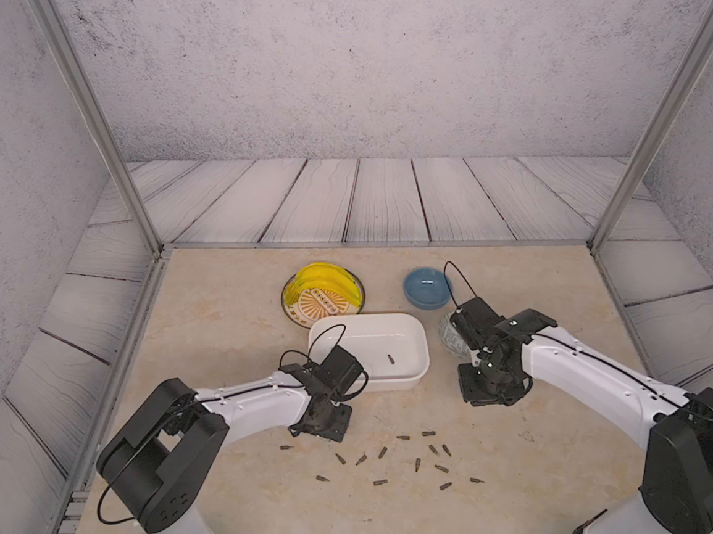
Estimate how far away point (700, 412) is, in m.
0.468
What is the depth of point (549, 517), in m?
0.810
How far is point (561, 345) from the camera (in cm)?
57.0
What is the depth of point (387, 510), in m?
0.815
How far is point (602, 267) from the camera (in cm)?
124.4
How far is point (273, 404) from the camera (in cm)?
57.7
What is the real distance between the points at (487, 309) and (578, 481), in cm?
40.3
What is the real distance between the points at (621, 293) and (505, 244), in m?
0.308
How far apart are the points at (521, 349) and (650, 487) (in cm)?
19.5
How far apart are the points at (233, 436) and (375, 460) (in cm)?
42.3
